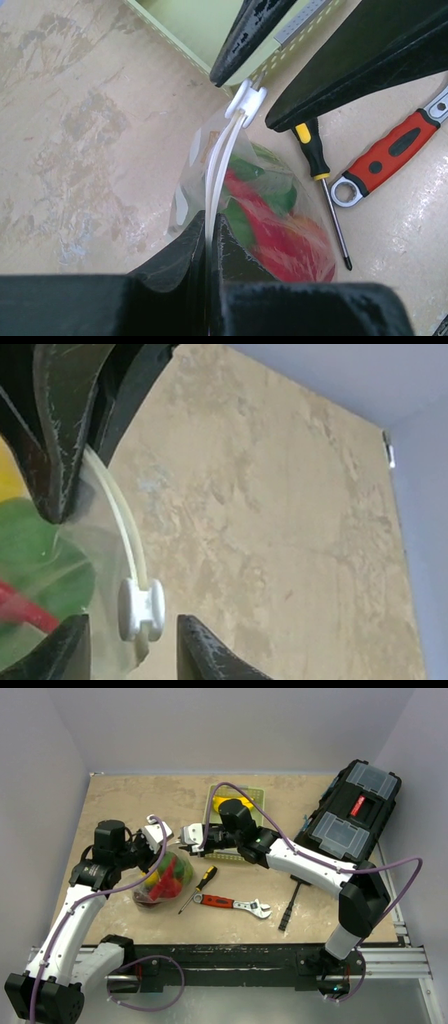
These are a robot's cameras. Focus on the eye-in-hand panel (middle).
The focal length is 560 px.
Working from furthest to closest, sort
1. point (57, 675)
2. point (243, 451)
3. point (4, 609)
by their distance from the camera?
point (243, 451) → point (4, 609) → point (57, 675)

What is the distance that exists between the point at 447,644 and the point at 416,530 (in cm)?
14.1

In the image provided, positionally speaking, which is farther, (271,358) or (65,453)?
(271,358)

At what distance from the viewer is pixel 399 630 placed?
626 millimetres

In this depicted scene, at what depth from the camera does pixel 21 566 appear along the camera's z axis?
211 mm

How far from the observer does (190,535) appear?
49.3 centimetres

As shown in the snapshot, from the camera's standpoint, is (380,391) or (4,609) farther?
(380,391)

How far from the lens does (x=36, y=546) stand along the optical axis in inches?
8.36

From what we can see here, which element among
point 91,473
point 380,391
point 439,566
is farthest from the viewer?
point 380,391

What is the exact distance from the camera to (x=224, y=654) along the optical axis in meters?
0.107

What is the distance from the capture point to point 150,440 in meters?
0.508

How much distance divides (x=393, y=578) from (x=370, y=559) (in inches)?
1.48

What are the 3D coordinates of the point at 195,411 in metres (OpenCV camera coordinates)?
(-0.031, -0.101, 0.561)

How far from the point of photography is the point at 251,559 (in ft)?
1.738

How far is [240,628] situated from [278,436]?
0.239 m

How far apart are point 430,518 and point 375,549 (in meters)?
0.097

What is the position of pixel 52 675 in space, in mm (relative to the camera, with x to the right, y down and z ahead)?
(-29, 27, 91)

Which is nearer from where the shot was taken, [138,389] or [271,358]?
[138,389]

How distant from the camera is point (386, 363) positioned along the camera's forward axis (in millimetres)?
703

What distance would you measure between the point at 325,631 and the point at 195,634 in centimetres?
45.3

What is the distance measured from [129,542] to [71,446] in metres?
0.032

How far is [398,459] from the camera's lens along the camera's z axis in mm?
778

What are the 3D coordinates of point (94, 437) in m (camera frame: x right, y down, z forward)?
(-0.037, -0.021, 0.157)
